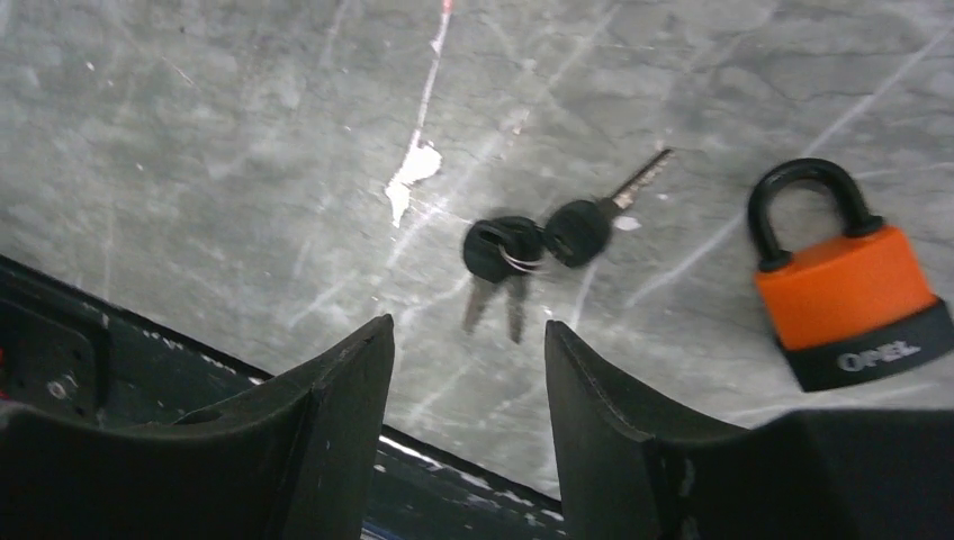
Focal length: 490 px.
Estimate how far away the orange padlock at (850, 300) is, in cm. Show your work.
Actual size ≈ 7.2 cm
Edge pixels: (786, 162), (886, 376)
Size in the image = √((886 - 786)² + (376 - 162)²) = 236 px
Distance from the camera = focal length · actual size / size in the image = 490 · 7.2 / 236 = 14.9 cm
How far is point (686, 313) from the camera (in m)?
0.182
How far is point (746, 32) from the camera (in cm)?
14.8
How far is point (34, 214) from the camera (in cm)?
24.6
